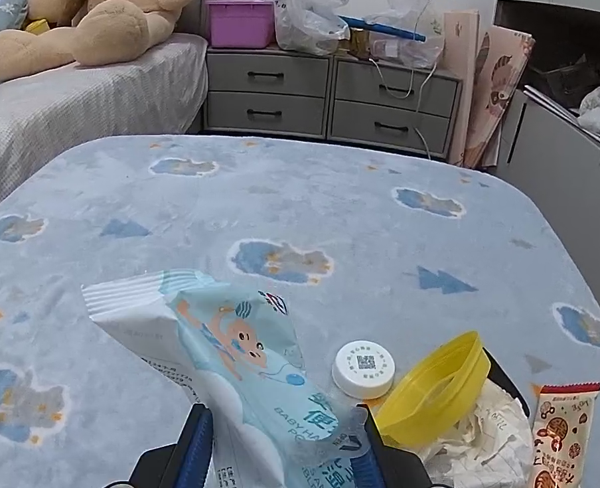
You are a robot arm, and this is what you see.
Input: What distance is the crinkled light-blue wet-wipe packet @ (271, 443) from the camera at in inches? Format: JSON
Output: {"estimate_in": 3.4}
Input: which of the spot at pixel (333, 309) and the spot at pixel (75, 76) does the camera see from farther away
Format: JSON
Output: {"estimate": "spot at pixel (75, 76)"}
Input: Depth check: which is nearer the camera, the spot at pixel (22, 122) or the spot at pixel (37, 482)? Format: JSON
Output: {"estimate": "spot at pixel (37, 482)"}
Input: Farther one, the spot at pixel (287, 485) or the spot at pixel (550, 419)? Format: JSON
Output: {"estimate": "spot at pixel (550, 419)"}
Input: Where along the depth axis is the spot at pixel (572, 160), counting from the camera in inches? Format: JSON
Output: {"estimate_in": 37.4}
